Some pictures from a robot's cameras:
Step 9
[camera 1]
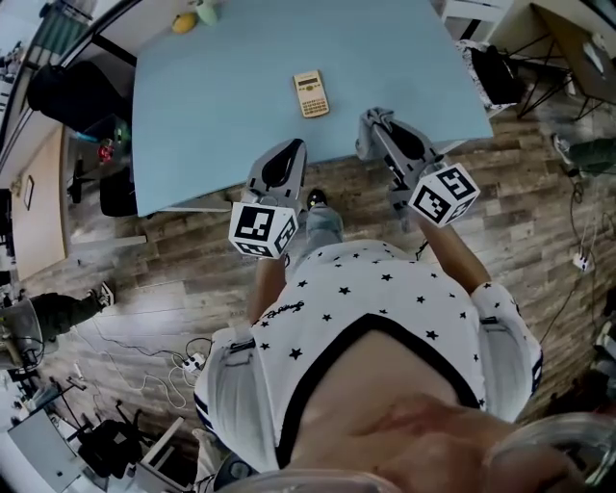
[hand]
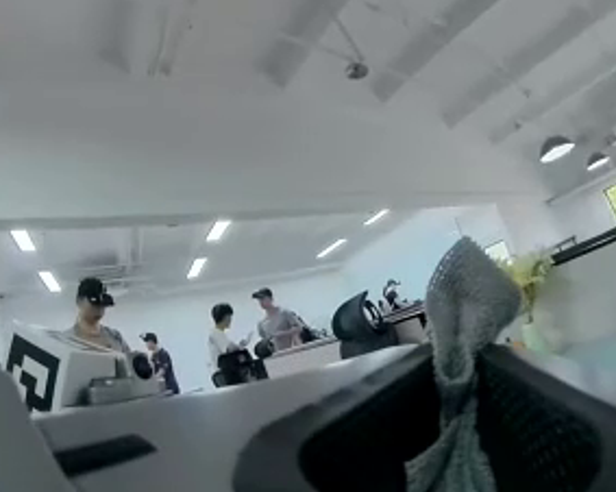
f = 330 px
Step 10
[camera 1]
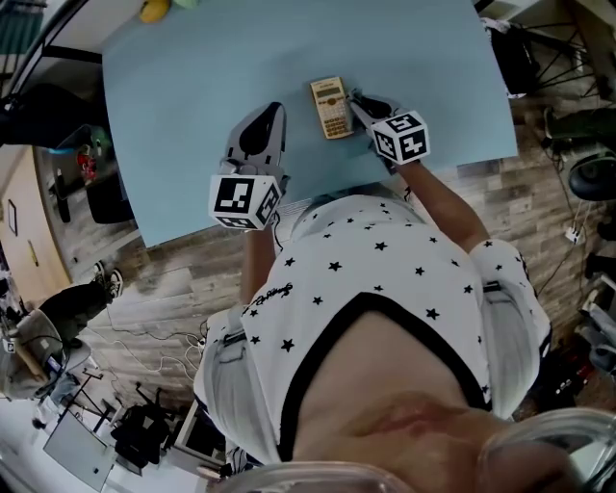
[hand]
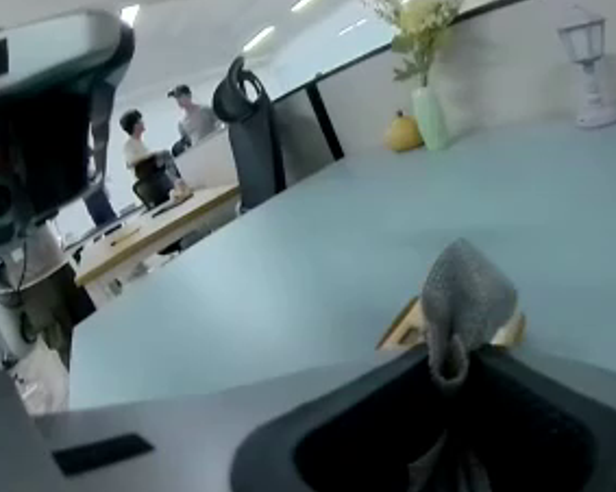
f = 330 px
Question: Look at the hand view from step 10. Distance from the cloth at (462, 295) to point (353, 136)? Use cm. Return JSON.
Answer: {"value_cm": 91}

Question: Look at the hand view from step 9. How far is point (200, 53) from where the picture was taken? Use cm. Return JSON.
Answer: {"value_cm": 285}

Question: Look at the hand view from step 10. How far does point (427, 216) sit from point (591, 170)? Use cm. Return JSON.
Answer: {"value_cm": 20}

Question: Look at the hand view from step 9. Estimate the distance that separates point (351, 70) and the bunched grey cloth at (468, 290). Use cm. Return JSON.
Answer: {"value_cm": 264}

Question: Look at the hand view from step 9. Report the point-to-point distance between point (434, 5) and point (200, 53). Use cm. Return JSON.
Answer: {"value_cm": 235}

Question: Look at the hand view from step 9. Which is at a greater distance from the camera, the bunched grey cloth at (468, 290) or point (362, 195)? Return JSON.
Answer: {"value": "point (362, 195)"}

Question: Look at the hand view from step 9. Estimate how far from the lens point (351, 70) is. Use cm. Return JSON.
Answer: {"value_cm": 236}

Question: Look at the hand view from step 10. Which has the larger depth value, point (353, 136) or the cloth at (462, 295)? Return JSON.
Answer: {"value": "point (353, 136)"}

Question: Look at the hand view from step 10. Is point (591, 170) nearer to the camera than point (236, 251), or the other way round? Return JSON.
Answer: {"value": "point (591, 170)"}

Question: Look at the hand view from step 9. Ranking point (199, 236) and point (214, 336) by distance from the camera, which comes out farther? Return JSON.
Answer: {"value": "point (199, 236)"}

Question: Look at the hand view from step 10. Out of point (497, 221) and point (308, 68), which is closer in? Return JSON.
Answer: {"value": "point (497, 221)"}

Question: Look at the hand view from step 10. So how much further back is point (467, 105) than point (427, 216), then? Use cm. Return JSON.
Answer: {"value_cm": 25}

